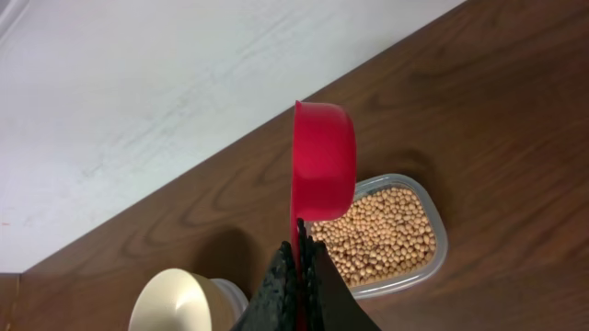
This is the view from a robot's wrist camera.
Find the distance between pixel 74,45 and the camera.

approx. 35.6 cm

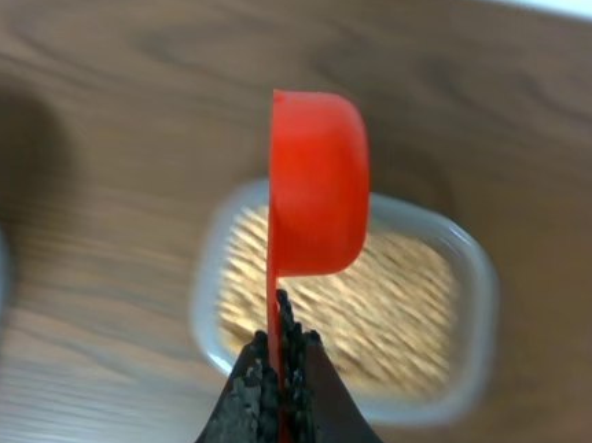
Find the distance between pixel 84,402 and the camera.

approx. 28.4 cm

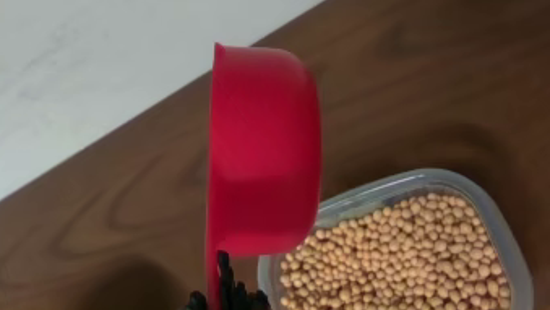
Find the distance between pixel 433,236 and the camera.

approx. 34.6 cm

